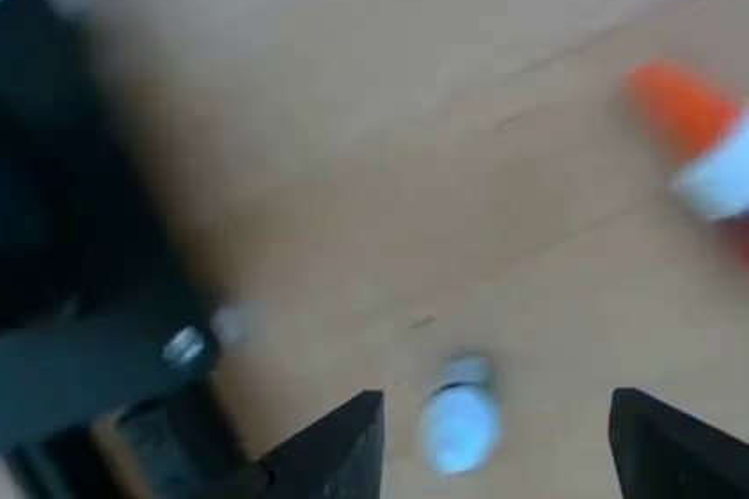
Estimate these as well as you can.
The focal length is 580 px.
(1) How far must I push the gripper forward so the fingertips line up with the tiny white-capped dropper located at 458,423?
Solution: ~0.033 m
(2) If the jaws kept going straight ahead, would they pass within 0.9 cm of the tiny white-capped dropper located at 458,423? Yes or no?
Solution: no
